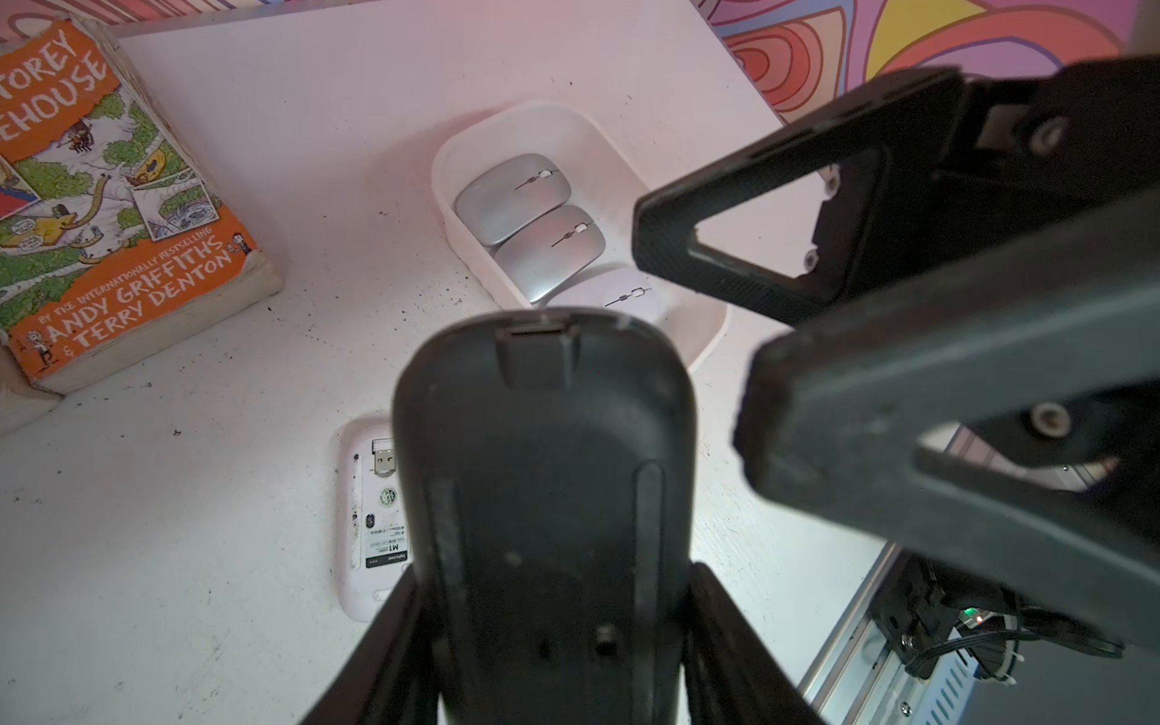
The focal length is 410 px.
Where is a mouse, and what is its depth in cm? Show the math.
Position in the image: (525, 187)
Edges: (493, 167), (528, 223)
Span in pixels = √((528 − 493)² + (223 − 167)²) = 66 px
True span ≈ 6.2 cm
Depth = focal length × true span / span in pixels = 410 × 6.2 / 66 = 38.5 cm
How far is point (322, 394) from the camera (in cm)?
28.7
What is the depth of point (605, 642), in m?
0.080
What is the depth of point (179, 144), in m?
0.271
